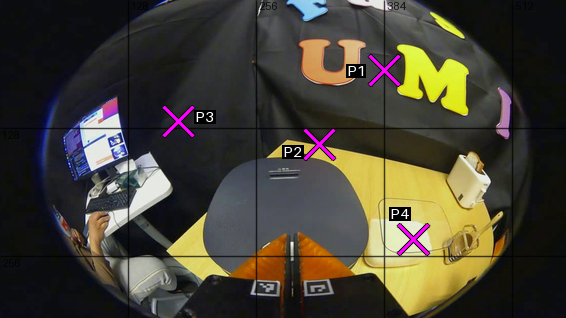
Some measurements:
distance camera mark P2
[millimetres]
Roughly 792 mm from the viewpoint.
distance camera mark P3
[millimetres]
I'd estimate 691 mm.
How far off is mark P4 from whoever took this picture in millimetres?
244 mm from the camera.
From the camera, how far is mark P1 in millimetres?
446 mm, roughly.
